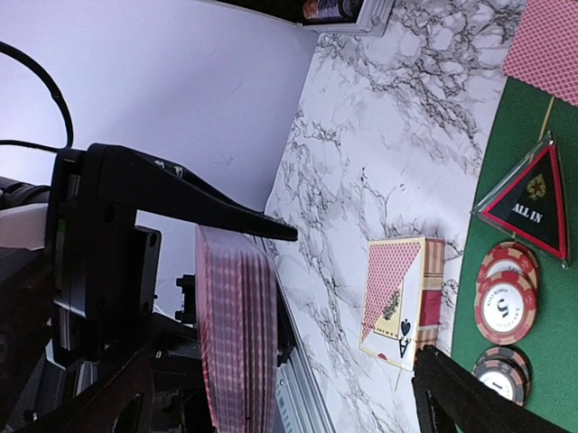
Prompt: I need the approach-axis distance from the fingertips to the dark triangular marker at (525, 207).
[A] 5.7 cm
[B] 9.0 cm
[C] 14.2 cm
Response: A

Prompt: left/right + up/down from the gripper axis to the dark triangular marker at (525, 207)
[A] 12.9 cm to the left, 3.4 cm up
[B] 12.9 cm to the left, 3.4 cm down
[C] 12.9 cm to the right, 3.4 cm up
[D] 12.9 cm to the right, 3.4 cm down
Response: C

